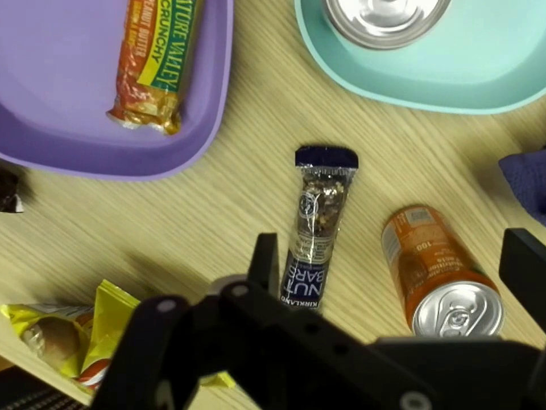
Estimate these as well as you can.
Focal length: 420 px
The direct distance between the nut bar at <314, 228> and the orange can at <438, 267> works out to 0.099 metres.
From the camera's viewpoint, the farther of the nut bar at <314, 228> and the orange can at <438, 267> is the nut bar.
In the depth comparison of the spot at pixel <317, 325> and the spot at pixel <82, 102>, the closer one is the spot at pixel <317, 325>.
